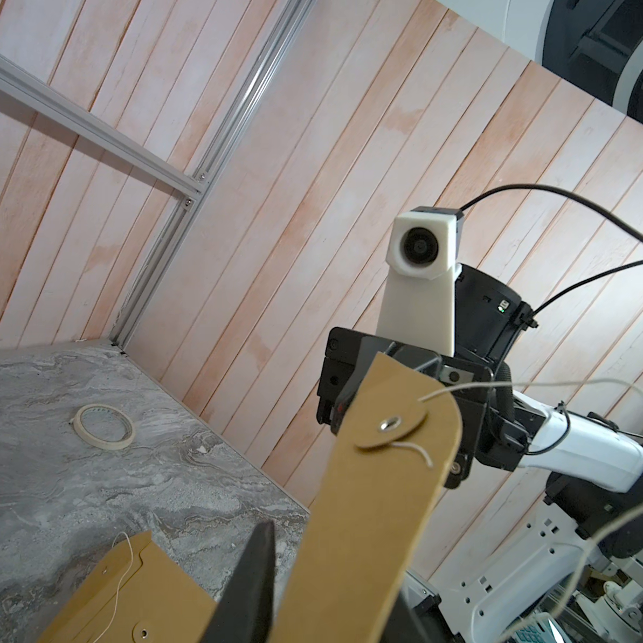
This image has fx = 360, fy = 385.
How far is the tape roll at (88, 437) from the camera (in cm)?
53.7
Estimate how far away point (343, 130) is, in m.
0.749
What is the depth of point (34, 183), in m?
0.515
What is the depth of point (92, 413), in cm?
59.0
